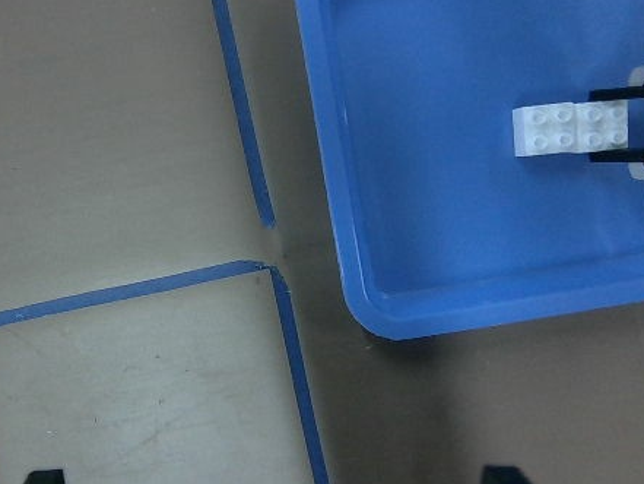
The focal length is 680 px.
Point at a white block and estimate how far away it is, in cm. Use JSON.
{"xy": [576, 127], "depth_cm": 43.7}
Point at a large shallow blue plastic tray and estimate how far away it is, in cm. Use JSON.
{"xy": [451, 18], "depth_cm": 45.4}
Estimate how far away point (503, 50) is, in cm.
45.4
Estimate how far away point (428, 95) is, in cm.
45.9
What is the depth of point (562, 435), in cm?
47.5
